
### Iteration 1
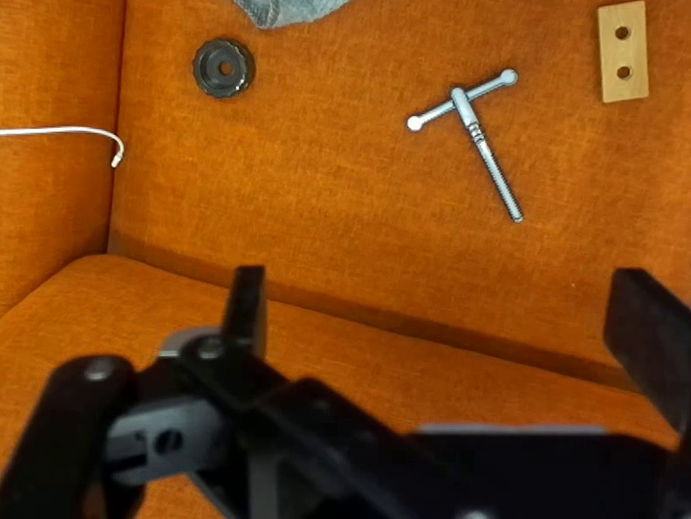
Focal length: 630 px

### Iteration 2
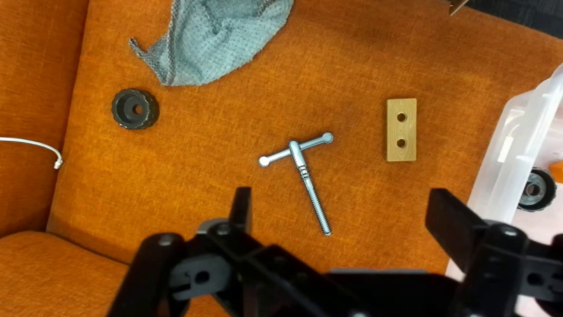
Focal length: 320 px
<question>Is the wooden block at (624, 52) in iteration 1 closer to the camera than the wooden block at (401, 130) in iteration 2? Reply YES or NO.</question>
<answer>NO.</answer>
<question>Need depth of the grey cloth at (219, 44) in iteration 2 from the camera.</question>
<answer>17.9 in.</answer>
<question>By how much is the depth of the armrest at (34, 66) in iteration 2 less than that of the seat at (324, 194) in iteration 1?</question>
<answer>8.6 in.</answer>
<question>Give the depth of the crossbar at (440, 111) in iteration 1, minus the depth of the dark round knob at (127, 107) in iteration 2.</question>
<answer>5.6 in.</answer>
